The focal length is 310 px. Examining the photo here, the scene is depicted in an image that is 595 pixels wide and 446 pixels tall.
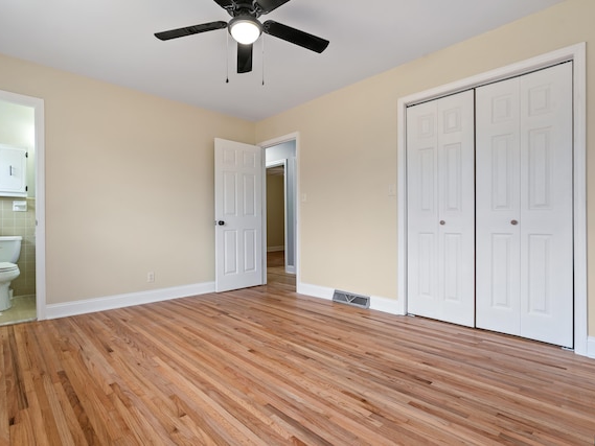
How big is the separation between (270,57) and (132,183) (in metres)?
2.12

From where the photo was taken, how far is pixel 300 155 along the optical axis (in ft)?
13.9

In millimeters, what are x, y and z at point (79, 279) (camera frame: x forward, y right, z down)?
(3247, -2304, 597)

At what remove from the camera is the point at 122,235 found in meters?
3.56

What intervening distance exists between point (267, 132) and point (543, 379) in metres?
4.14

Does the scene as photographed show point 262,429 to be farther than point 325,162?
No

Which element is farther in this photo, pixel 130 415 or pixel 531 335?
pixel 531 335

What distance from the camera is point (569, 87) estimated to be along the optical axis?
7.77ft

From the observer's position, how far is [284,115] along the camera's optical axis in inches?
176

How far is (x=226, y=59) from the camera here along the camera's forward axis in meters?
2.98

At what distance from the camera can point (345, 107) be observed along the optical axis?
372cm

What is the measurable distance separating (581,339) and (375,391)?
164 cm

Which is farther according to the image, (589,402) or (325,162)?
(325,162)

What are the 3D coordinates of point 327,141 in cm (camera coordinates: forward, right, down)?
(392, 37, -102)

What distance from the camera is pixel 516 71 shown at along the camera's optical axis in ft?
8.39

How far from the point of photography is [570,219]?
238 cm

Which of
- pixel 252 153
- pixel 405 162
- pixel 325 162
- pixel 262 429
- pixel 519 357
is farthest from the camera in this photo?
pixel 252 153

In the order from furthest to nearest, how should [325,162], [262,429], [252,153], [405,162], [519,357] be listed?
[252,153] > [325,162] > [405,162] > [519,357] > [262,429]

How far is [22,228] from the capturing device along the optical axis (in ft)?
12.9

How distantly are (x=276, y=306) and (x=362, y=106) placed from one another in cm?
248

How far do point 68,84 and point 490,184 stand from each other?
4202 millimetres

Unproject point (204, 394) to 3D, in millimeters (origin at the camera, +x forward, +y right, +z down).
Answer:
(1741, -523, 960)

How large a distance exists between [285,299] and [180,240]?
157 centimetres
